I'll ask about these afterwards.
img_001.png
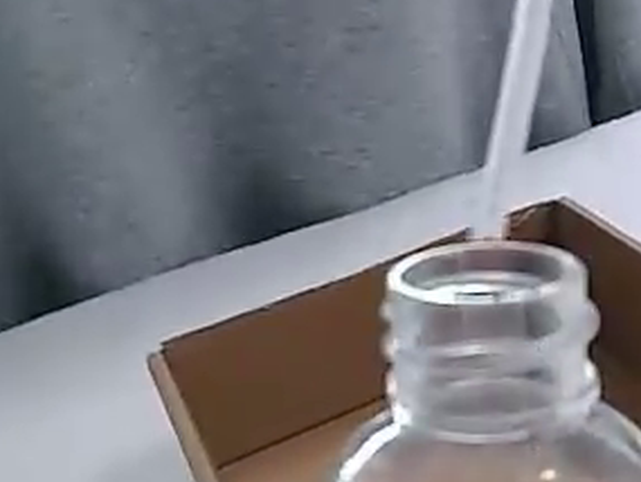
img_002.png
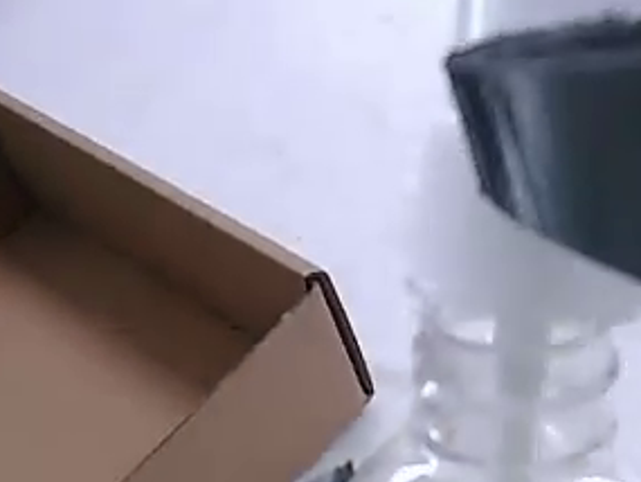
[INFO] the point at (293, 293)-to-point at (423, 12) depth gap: 6.4 inches
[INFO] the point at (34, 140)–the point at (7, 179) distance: 1.8 inches
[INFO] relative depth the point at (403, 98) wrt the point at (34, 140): 2.2 inches
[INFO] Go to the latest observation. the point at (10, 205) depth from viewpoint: 14.4 inches
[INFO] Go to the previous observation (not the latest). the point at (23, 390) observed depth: 16.8 inches
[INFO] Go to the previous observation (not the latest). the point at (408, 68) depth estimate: 18.1 inches
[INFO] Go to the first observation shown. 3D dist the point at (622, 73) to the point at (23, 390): 12.2 inches
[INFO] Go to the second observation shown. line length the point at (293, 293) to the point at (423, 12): 7.8 inches
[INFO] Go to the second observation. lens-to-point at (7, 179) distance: 14.2 inches
